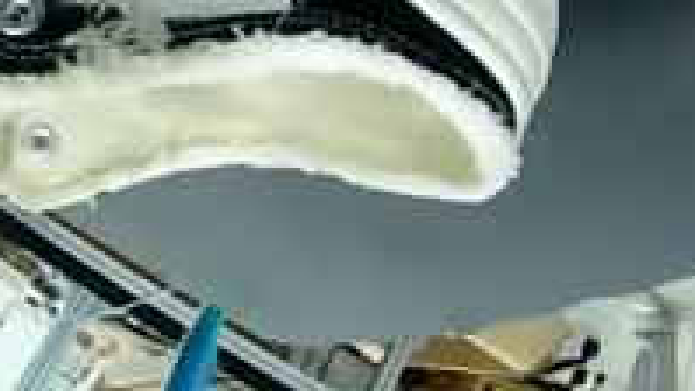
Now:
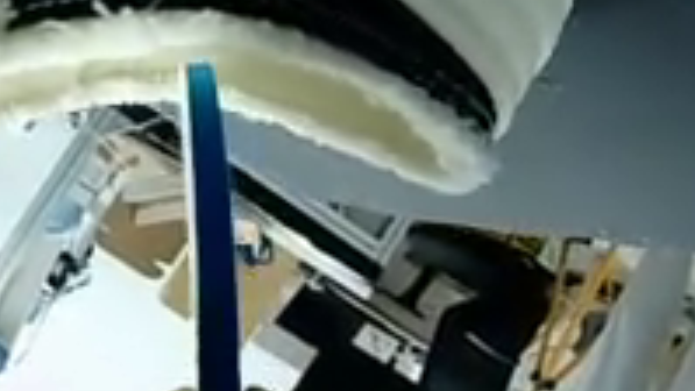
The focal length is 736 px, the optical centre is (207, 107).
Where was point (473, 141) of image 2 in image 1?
[504, 135]
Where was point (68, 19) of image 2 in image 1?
[214, 39]
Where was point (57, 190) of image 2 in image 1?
[37, 378]
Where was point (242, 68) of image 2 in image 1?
[329, 87]
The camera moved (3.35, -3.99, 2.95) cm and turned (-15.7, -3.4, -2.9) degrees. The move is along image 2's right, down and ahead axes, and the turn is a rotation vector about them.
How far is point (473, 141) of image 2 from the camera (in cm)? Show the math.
In image 1: (504, 135)
Lens distortion: too large to triangulate
Depth: about 12.7 cm
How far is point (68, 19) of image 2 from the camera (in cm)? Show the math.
In image 1: (214, 39)
Lens distortion: small
Corrected for the turn = (214, 39) rotated by (15.7, 3.4, 2.9) degrees = (269, -174)
Parallax in x = 269 - 68 = 201 px
Pixels from centre = 269 - 207 = 62 px
Depth = (focal length * move right - pixels from centre * move ahead) / parallax = (736 * 3.35 - 62 * 2.95) / 201 = (2465.6 - 182.9) / 201 = 2282.7 / 201 = 11.4 cm
